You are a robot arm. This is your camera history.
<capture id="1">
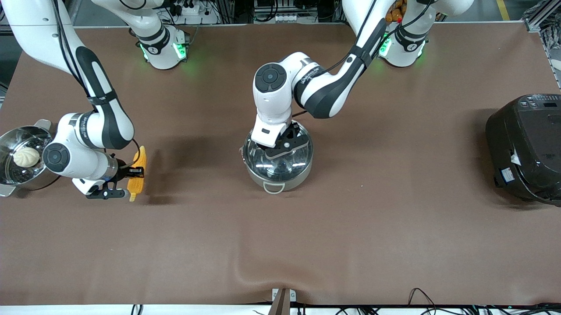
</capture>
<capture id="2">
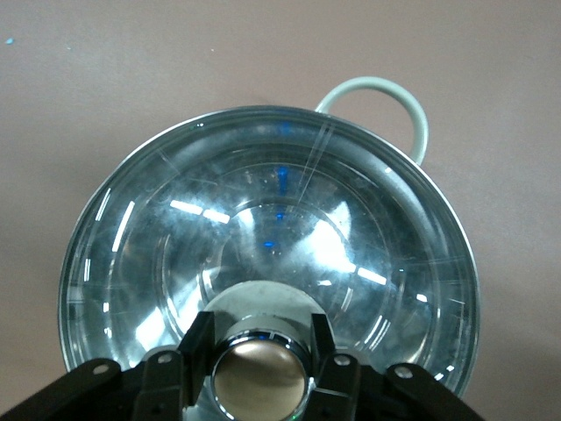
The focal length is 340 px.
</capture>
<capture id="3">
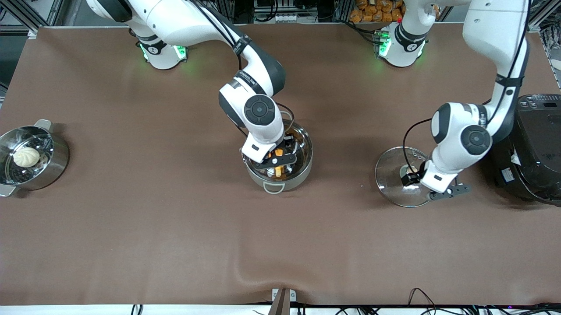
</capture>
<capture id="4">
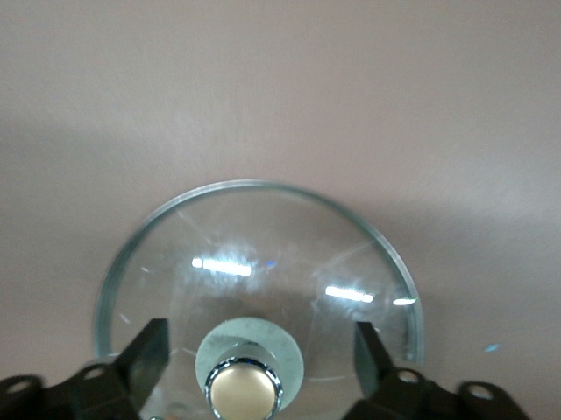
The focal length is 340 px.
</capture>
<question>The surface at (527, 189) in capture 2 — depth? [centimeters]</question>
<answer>32.3 centimeters</answer>
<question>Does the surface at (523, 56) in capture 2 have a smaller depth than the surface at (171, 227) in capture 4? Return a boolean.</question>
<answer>false</answer>
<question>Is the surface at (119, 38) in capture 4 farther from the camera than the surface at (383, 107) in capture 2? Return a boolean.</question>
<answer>false</answer>
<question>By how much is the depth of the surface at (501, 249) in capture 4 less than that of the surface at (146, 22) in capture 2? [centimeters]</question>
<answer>7.1 centimeters</answer>
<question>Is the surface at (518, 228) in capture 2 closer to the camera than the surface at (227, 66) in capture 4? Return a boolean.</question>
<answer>false</answer>
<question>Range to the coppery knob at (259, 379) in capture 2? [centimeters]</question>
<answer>14.4 centimeters</answer>
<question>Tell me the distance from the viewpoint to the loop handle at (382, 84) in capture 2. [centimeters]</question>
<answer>31.5 centimeters</answer>
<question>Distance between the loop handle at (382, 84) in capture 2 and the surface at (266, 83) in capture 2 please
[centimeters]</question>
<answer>10.8 centimeters</answer>
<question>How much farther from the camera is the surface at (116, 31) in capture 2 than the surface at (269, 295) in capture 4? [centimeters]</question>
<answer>6.5 centimeters</answer>
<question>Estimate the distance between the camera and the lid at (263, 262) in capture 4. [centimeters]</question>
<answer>24.4 centimeters</answer>
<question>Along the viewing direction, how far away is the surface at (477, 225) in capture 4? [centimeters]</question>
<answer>23.8 centimeters</answer>
